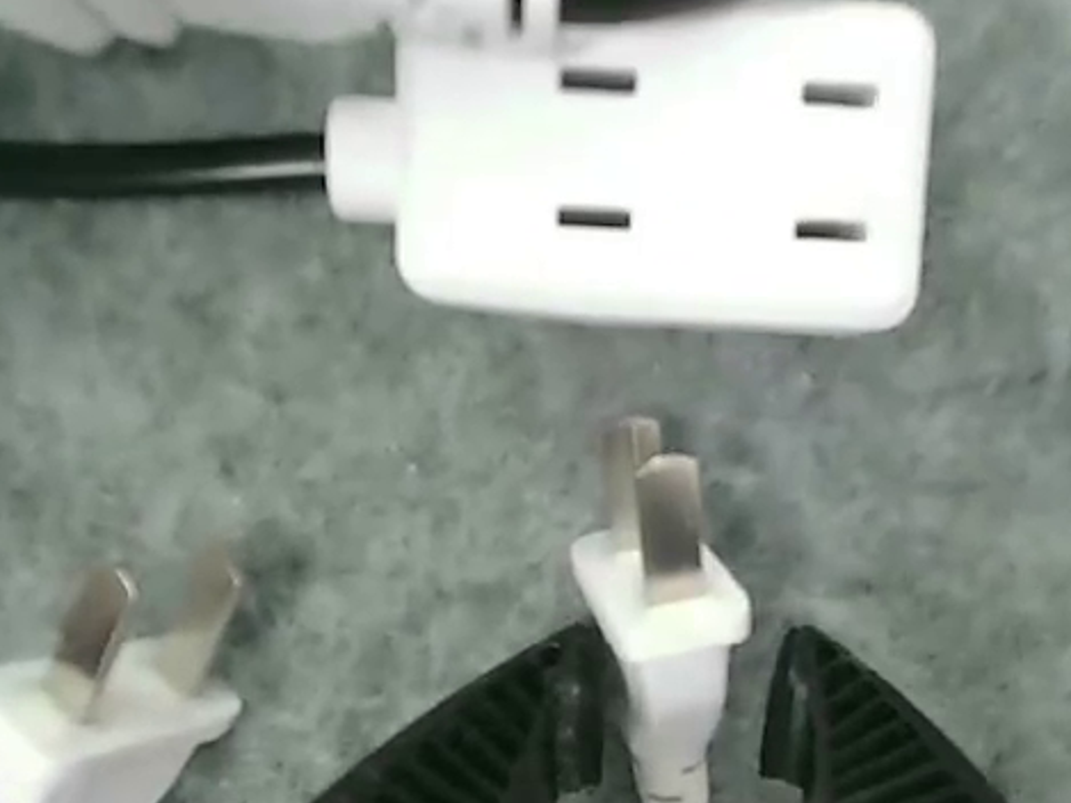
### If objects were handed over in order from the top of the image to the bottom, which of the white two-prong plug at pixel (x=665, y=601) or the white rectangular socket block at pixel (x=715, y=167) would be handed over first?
the white rectangular socket block

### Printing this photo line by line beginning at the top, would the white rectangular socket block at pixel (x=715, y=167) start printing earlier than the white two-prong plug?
yes

